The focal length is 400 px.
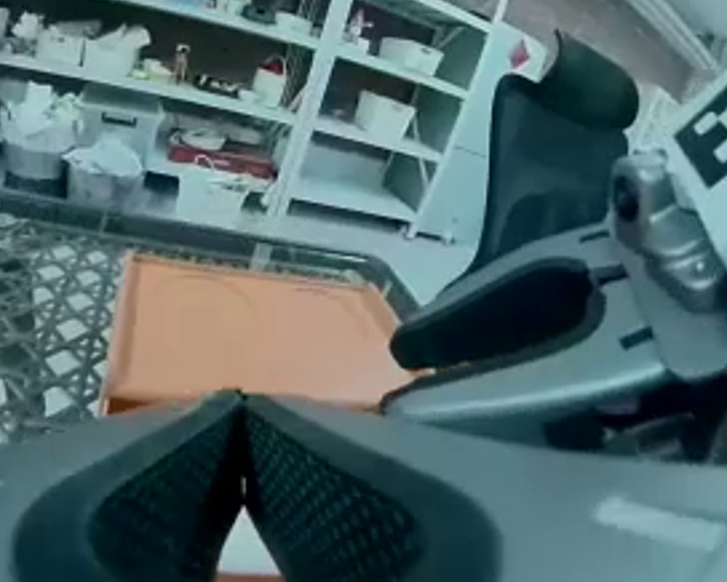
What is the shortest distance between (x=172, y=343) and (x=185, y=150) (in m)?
1.936

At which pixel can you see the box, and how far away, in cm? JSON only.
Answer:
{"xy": [249, 327], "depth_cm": 30.3}

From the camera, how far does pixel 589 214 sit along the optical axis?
1.051 m

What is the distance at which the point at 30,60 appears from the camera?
3.934 feet

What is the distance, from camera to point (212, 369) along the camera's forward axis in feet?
0.828

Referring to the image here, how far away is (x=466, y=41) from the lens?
2250mm

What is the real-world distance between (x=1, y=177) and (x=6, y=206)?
168.0cm

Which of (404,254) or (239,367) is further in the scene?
(404,254)

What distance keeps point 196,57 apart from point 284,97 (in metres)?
0.610

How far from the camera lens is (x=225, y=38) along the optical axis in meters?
1.966

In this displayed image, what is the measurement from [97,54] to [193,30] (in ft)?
2.381

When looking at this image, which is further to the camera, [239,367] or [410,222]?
[410,222]

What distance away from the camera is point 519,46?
227.6 cm

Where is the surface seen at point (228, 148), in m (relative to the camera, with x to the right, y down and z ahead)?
(-0.738, -0.802, 2.081)

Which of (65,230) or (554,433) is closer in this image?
(554,433)

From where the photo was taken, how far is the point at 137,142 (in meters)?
1.566

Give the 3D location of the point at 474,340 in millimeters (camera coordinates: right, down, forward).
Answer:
(53, 24, 205)

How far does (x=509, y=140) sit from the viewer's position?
0.881 meters
